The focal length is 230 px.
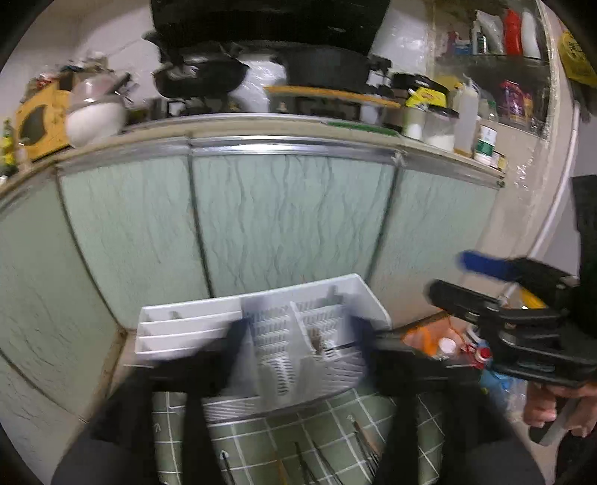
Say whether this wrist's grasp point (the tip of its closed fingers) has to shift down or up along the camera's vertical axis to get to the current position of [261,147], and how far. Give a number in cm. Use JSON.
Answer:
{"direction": "up", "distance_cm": 23.1}

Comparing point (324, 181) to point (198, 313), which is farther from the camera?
point (324, 181)

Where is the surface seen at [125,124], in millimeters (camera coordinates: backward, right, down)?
(-420, -467, -332)

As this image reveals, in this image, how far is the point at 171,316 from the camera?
19.6cm

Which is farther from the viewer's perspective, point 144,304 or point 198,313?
point 144,304

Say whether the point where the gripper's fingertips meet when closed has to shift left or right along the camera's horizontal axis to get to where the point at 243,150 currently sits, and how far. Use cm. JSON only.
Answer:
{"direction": "left", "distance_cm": 10.7}

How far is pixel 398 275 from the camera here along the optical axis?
63.7cm

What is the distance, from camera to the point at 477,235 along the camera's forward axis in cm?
60.6

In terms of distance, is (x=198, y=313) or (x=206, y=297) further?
(x=206, y=297)

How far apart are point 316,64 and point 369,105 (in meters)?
0.22

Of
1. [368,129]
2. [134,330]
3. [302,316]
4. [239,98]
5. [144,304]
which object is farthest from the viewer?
[239,98]

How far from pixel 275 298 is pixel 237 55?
0.70 m

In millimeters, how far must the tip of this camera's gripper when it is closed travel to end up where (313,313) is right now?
146

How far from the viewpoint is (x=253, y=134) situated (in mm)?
403

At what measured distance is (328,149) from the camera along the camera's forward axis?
0.43m

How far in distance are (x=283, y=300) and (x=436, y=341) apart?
70.1cm

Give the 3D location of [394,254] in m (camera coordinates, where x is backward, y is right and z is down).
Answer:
(-0.589, 0.264, 0.020)

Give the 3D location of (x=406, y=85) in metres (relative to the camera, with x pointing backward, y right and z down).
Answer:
(-0.619, 0.397, -0.595)

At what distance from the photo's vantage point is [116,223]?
0.45m

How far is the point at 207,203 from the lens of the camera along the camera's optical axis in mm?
470

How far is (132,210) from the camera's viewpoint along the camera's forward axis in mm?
446

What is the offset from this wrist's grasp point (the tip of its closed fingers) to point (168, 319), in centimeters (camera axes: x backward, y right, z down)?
(-6.4, -12.9, 3.7)

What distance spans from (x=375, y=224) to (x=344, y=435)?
462 millimetres

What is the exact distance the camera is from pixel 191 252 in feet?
1.75

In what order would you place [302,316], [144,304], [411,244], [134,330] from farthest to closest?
[134,330], [144,304], [411,244], [302,316]

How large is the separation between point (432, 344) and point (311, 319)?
628 millimetres

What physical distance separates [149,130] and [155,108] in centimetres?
47.5
